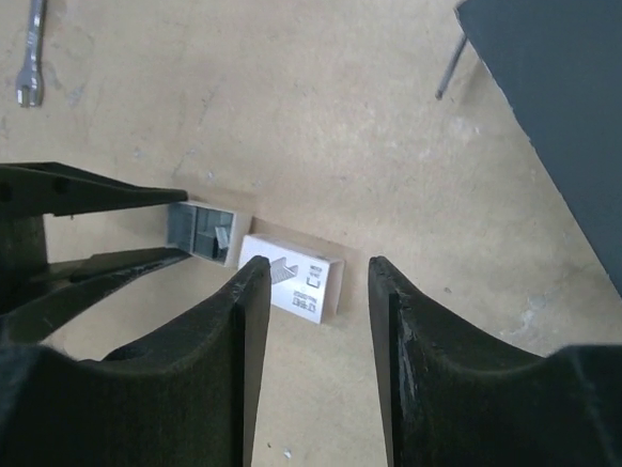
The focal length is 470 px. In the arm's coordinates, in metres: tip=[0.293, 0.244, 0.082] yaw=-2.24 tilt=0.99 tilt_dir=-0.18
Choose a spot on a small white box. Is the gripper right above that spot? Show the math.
Small white box: pixel (307, 274)
Where the gripper would land: (412, 243)
Error right in the image ≈ -0.046 m
Error up in the image ≈ -0.016 m
Image right, in the arm's axes = (cos(yaw), sin(yaw)) = (cos(-2.24), sin(-2.24)) = (-0.620, -0.784)
Image up, in the arm's axes = (-sin(yaw), cos(yaw)) = (0.784, -0.620)
Move = error right · image right + error up · image up = -0.046 · (-0.620, -0.784) + (-0.016) · (0.784, -0.620) = (0.016, 0.046) m
New position = tip + move = (0.293, 0.244) + (0.016, 0.046) = (0.309, 0.290) m
Distance to move = √(0.016² + 0.046²) = 0.049 m
Lined up (within 0.02 m)? 0.049 ≥ 0.02, so no
